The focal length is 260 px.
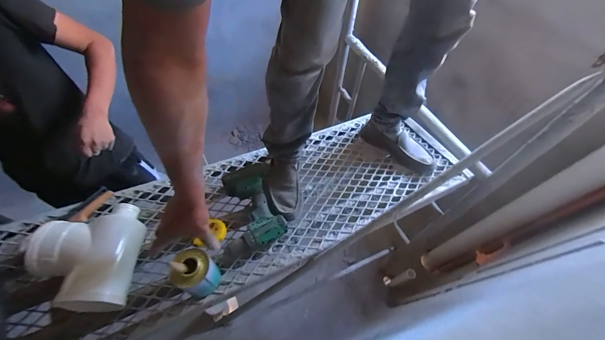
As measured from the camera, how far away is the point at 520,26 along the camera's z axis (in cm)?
115.5

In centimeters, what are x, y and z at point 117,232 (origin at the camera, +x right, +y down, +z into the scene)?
(-42.1, 14.3, 59.8)

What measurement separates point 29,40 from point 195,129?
2.488 feet

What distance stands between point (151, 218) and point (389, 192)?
68.0cm

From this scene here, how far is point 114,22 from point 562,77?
194.4 centimetres

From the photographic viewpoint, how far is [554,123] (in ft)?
2.061

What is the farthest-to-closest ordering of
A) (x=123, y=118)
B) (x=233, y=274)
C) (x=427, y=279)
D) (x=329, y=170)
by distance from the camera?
(x=427, y=279), (x=123, y=118), (x=329, y=170), (x=233, y=274)

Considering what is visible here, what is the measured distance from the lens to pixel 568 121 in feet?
1.948

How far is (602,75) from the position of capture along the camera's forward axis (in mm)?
525

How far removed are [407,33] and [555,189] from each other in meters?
0.953

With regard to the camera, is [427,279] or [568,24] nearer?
[568,24]

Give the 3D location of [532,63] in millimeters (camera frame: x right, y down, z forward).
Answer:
(1010, -467, 1154)

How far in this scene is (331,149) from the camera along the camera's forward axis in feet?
2.978

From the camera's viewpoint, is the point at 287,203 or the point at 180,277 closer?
the point at 180,277

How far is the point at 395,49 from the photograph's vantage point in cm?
66.1

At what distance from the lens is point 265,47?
2189 millimetres

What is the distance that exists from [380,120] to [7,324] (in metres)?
1.004

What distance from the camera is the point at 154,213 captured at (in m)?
0.716

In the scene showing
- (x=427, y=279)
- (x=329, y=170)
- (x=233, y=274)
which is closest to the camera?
(x=233, y=274)

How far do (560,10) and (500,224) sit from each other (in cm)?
103.5

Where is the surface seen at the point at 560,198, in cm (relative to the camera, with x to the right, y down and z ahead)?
(102.8, 11.4, 105.0)

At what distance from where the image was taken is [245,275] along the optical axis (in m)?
0.639

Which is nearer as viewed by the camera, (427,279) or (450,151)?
(450,151)
